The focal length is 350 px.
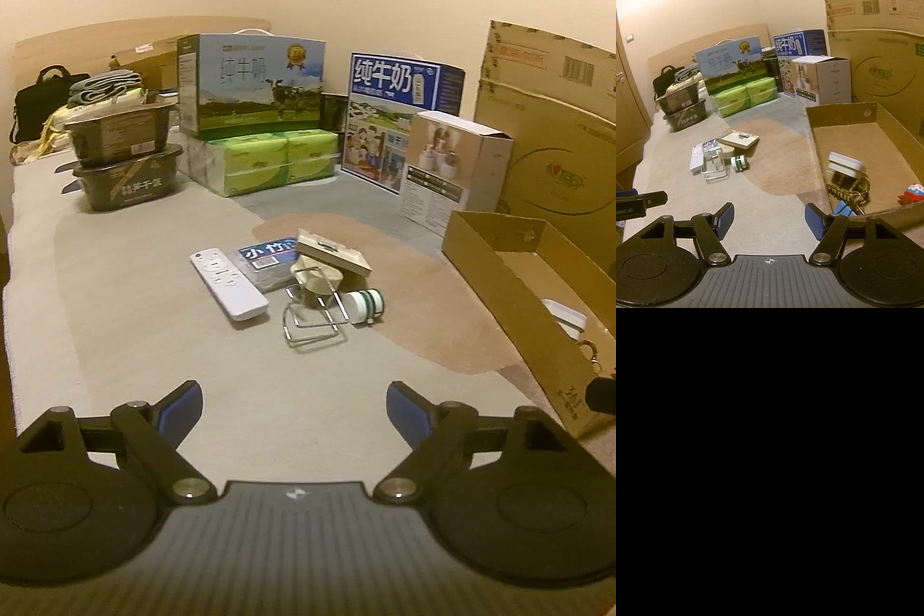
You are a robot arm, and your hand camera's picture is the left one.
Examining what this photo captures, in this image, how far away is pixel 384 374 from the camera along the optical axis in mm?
305

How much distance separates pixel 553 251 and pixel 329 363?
453 mm

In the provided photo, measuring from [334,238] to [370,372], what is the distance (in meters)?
0.247

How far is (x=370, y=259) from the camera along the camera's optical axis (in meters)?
0.459

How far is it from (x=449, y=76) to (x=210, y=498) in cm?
67.4

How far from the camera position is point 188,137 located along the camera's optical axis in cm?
59.9

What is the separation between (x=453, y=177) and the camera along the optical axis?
48.0cm

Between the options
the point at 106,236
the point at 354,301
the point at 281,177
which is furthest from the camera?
the point at 281,177

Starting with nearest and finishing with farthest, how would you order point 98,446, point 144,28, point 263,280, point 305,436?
1. point 98,446
2. point 305,436
3. point 263,280
4. point 144,28

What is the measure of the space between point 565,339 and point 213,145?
57.7 centimetres

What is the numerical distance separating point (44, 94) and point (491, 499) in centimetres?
164.0

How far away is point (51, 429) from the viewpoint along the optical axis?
0.237 ft

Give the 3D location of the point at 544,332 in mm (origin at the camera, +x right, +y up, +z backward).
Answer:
(236, -26, -295)

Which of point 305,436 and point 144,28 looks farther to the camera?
point 144,28

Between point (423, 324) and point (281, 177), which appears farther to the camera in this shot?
point (281, 177)

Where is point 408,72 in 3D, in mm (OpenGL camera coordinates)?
(188, 428, -525)

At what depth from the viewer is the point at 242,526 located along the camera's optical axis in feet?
0.166

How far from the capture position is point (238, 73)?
516mm

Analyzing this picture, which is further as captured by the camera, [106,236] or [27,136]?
[27,136]

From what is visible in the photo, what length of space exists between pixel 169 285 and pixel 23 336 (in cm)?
18.3

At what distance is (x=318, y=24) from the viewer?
130.7 centimetres

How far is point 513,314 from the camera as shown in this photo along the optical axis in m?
0.344

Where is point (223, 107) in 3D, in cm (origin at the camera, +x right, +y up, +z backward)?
(-14.8, 35.5, -54.3)
